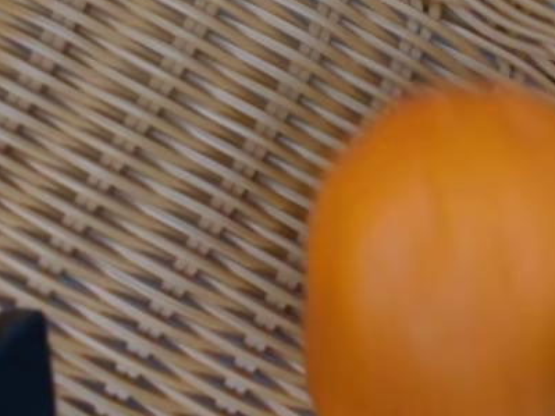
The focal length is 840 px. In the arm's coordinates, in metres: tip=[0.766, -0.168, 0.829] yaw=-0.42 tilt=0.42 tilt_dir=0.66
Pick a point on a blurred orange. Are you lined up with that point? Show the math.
Blurred orange: pixel (476, 267)
Where the gripper would land: (288, 290)
Gap right in the picture: about 0.025 m
Gap up in the picture: about 0.009 m
Picture right, in the arm's axes = (cos(yaw), sin(yaw)) = (cos(-0.42), sin(-0.42)) = (0.913, -0.408)
Picture up, in the arm's axes = (-sin(yaw), cos(yaw)) = (0.408, 0.913)
Move = gap right * picture right + gap up * picture up = 0.025 * (0.913, -0.408) + 0.009 * (0.408, 0.913) = (0.026, -0.002) m
Goal = tip + move = (0.766, -0.168) + (0.026, -0.002) = (0.792, -0.170) m
Length of the move = sqrt(0.026^2 + (-0.002)^2) = 0.026 m
Lined up (within 0.02 m)? 0.026 >= 0.02, so no
